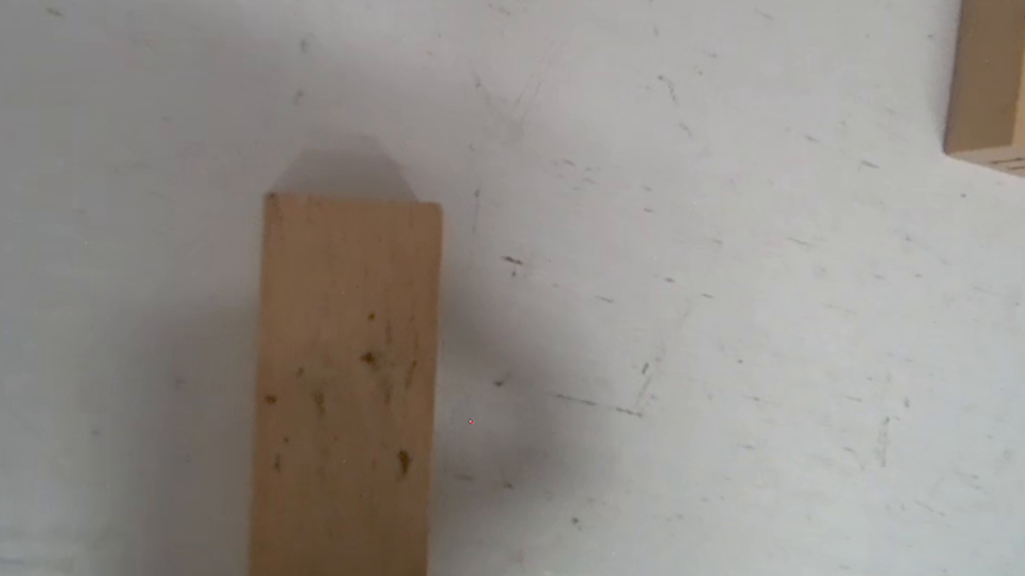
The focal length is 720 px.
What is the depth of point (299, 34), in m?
0.109
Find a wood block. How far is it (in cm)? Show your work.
Pixel: (350, 256)
Edge pixels: (253, 488), (428, 496)
Apparent size = sqrt((428 - 253)^2 + (496 - 488)^2) = 175 px
Actual size ≈ 2.3 cm
Distance from the camera = focal length * actual size / apparent size = 720 * 2.3 / 175 = 9.5 cm
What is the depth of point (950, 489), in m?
0.147
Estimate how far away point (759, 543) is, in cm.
13.4
